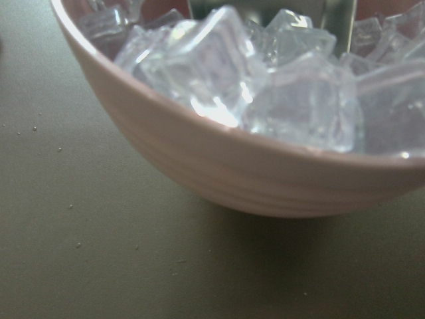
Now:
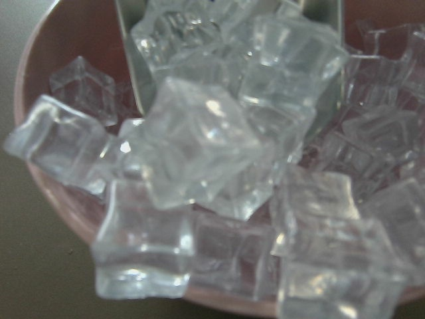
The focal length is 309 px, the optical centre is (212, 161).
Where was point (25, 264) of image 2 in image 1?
[36, 253]
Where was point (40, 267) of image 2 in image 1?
[50, 256]
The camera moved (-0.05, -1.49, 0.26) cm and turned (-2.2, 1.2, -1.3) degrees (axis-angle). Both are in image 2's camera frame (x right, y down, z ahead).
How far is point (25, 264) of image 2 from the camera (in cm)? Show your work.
Same point in image 1: (36, 253)
Lens distortion: small
Corrected for the turn = (36, 253) rotated by (2.2, -1.2, 1.3) degrees = (27, 237)
Shift in y = 237 - 264 = -27 px
Pixels from centre = 237 - 161 = 76 px
Depth = (focal length × move down - pixels from centre × move ahead) / shift = (309 × (-1.49) - 76 × 0.26) / (-27) = (-460.41 - 19.76) / (-27) = -480.17 / (-27) = 17.8 cm
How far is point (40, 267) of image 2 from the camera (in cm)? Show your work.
Same point in image 1: (50, 256)
Lens distortion: small
Corrected for the turn = (50, 256) rotated by (2.2, -1.2, 1.3) degrees = (41, 240)
Shift in y = 240 - 267 = -27 px
Pixels from centre = 240 - 161 = 79 px
Depth = (focal length × move down - pixels from centre × move ahead) / shift = (309 × (-1.49) - 79 × 0.26) / (-27) = (-460.41 - 20.54) / (-27) = -480.95 / (-27) = 17.8 cm
